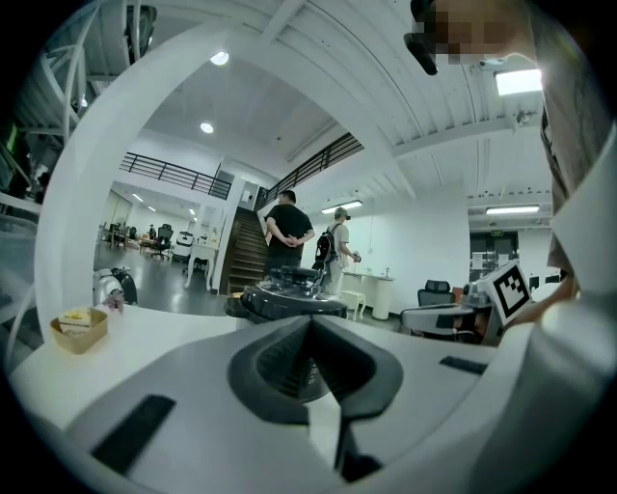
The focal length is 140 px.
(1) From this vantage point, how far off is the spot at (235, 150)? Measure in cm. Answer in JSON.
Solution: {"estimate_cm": 540}
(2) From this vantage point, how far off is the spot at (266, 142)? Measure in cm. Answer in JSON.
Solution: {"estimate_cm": 548}
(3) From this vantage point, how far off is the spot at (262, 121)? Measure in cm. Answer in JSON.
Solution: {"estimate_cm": 436}
